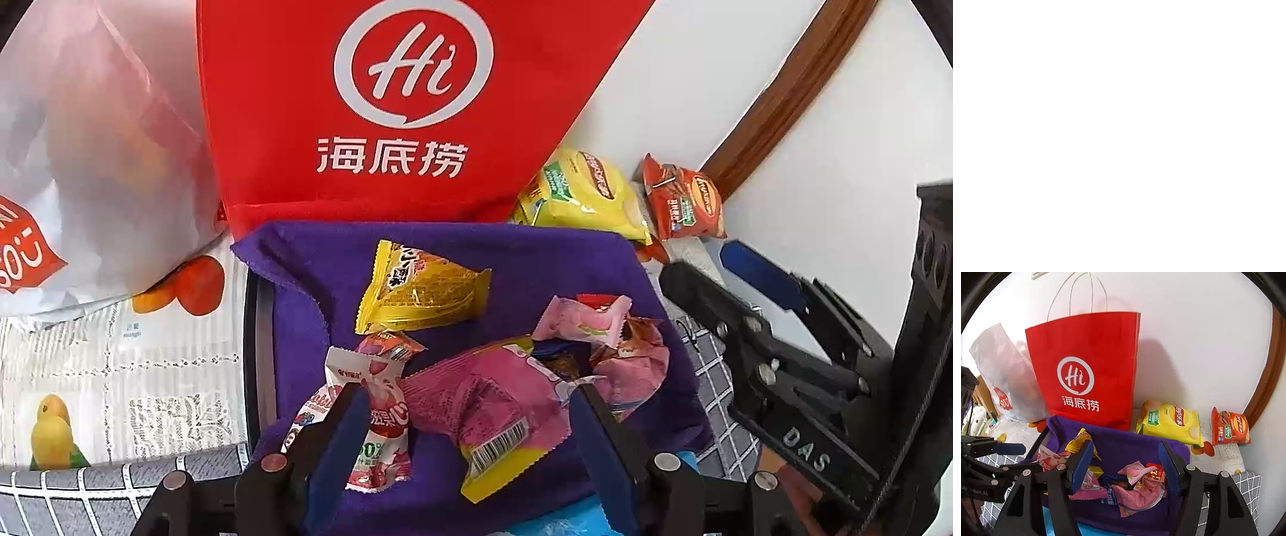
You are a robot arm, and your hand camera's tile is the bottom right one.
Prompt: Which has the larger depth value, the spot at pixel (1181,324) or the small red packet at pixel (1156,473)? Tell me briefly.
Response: The spot at pixel (1181,324) is the farther one.

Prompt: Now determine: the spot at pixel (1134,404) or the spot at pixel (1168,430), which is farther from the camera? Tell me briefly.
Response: That's the spot at pixel (1134,404).

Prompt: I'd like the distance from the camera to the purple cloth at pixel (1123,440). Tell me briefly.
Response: Somewhere near 28.2 centimeters.

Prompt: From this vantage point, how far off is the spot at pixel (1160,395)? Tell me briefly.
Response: The camera is 36.2 centimeters from the spot at pixel (1160,395).

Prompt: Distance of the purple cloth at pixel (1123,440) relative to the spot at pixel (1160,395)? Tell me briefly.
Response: Looks like 17.7 centimeters.

